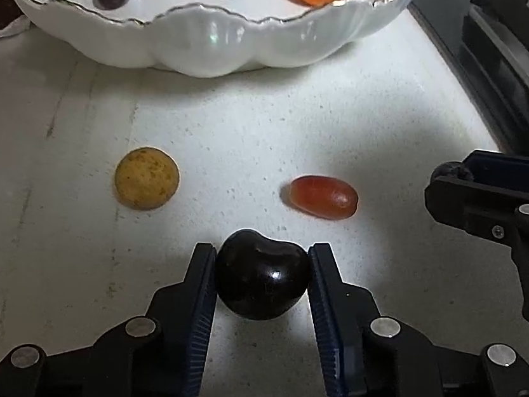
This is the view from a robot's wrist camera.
(1) If x-coordinates increased from the right edge toward the left edge, would the speckled yellow fruit near (147, 177) have a lower x-coordinate than the dark cherry near (264, 274)?
Solution: no
(2) If the photo were cut along a vertical line running between the speckled yellow fruit near (147, 177) and the dark cherry near (264, 274), which piece would hold the speckled yellow fruit near (147, 177), the right or left one?
Solution: left
